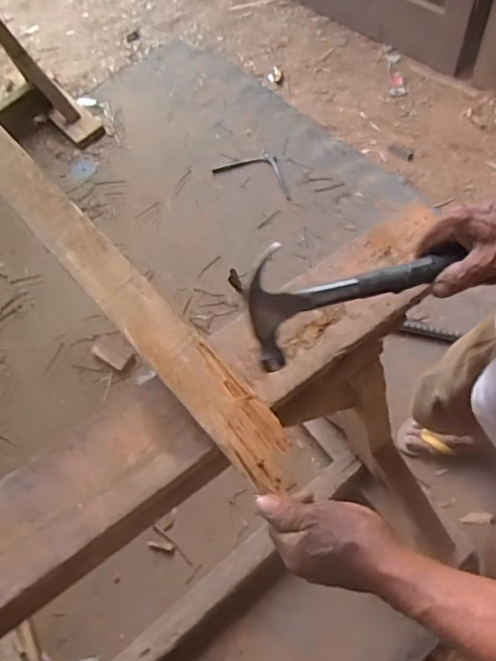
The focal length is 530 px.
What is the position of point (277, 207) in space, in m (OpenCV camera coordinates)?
(0.094, -0.383, 1.601)

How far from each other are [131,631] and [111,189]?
3.888ft

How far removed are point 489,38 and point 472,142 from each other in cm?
31.3

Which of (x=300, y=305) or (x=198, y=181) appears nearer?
(x=300, y=305)

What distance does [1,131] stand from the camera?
730 mm

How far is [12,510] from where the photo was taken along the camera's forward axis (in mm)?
578

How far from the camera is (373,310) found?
23.12 inches

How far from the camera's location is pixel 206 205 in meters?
1.638

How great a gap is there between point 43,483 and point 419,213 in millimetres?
501

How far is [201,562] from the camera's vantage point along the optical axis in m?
1.227

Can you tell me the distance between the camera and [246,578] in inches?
44.76

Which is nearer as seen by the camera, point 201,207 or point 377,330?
point 377,330

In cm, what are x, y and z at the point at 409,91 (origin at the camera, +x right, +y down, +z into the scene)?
(56.1, -83.6, 170.6)

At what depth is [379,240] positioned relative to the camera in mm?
616

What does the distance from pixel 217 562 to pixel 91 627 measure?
267mm

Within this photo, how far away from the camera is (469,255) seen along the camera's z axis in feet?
1.462

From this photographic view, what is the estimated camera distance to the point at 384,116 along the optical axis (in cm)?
169.2

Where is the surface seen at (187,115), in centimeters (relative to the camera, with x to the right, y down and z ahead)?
(-20.9, -76.2, 183.0)

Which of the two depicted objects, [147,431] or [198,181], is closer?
[147,431]

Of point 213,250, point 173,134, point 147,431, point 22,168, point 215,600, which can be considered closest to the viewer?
point 147,431

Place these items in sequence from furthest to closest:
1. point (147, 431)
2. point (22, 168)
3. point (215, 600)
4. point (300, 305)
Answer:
point (215, 600)
point (22, 168)
point (147, 431)
point (300, 305)

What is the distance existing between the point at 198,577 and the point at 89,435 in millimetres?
745

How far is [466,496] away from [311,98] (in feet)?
4.456
